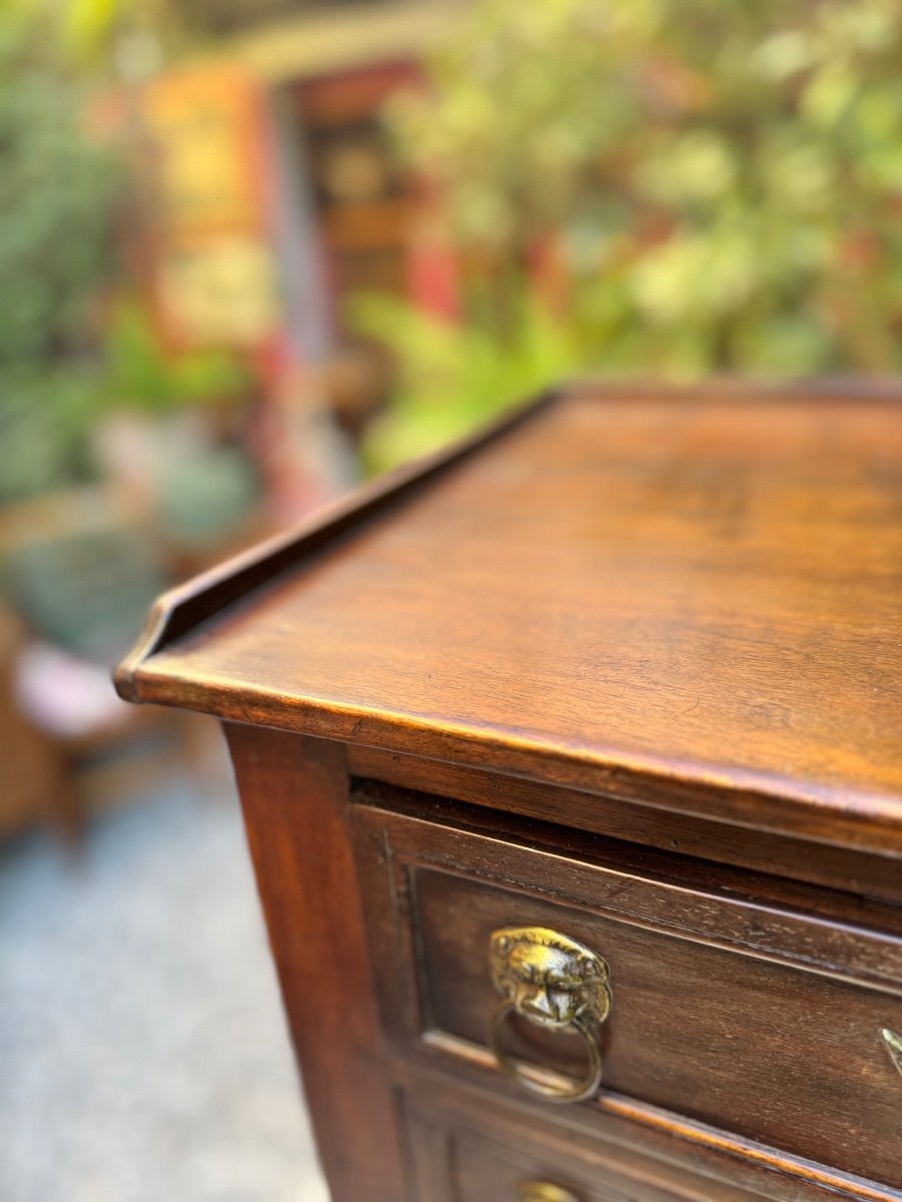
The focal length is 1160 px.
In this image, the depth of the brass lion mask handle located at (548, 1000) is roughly 46 cm.
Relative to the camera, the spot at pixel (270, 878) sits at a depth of 50 cm.
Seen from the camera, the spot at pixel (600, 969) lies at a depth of 46 cm.
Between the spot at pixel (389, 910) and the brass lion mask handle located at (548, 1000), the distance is 7 cm.
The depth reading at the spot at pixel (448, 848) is 47 cm.
